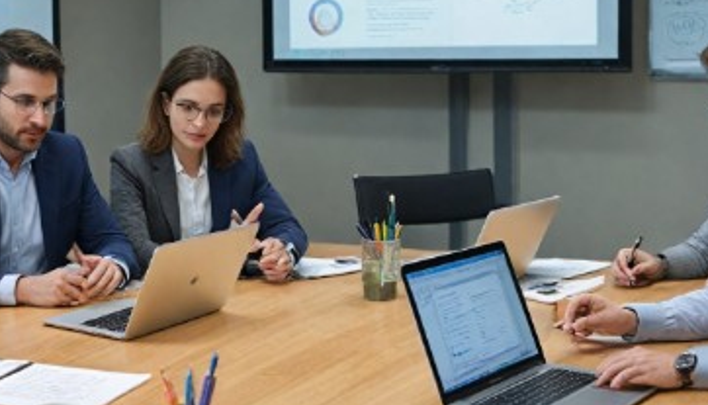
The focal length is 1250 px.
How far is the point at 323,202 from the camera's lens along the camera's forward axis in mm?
5644

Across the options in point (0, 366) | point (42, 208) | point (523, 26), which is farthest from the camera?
point (523, 26)

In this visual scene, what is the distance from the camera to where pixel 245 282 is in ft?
10.4

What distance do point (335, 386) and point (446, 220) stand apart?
196 centimetres

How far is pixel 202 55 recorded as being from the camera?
11.3ft

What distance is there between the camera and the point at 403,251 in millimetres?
3647

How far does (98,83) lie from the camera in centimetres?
547

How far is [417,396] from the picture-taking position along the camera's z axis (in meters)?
2.15

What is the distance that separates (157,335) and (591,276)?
1256mm

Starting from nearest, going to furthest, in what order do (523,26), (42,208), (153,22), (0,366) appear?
(0,366)
(42,208)
(523,26)
(153,22)

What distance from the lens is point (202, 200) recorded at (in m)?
3.56

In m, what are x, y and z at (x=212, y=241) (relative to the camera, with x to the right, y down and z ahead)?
(-0.29, 0.08, 2.57)

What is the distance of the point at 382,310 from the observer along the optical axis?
9.32ft

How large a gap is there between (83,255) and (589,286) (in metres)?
1.25

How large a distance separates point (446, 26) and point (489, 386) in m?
3.04

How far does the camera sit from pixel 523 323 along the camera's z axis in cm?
233

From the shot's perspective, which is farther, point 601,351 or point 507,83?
point 507,83

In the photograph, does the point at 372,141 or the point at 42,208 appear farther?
the point at 372,141

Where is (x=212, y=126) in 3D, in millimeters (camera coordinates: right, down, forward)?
(-393, -212, 3448)

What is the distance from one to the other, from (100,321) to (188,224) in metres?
0.95

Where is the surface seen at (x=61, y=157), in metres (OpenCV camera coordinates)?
(-0.76, -0.12, 3.23)

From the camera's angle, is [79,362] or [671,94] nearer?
[79,362]

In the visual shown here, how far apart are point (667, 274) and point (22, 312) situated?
159cm
